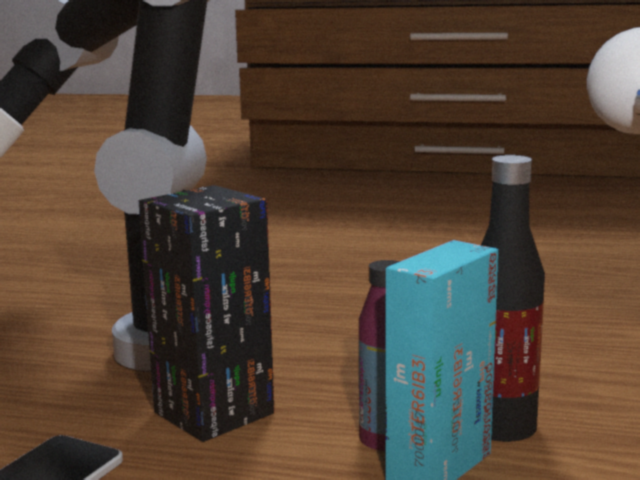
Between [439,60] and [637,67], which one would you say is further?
[439,60]

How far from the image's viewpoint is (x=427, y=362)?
0.646 m

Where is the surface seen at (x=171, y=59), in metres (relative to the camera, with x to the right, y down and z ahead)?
(-0.135, -0.164, 0.832)

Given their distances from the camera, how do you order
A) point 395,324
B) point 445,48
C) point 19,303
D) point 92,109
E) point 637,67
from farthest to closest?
point 92,109 → point 445,48 → point 19,303 → point 395,324 → point 637,67

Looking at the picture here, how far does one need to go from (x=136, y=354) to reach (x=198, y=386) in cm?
16.7

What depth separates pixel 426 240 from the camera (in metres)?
1.335

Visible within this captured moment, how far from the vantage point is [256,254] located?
0.763 metres

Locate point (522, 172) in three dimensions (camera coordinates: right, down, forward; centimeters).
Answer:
(15.7, -5.2, 71.0)

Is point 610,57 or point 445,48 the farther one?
point 445,48

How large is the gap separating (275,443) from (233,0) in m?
2.398

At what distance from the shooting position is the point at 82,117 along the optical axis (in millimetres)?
2607

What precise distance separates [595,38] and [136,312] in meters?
1.007

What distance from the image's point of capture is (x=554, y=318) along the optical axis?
102.5 centimetres

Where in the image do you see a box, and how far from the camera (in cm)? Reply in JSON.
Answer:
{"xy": [440, 361], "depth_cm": 65.2}

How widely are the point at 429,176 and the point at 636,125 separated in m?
1.190

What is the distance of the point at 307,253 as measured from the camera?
1.283m

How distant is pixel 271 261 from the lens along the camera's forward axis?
1250 millimetres

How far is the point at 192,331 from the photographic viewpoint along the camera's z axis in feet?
2.429
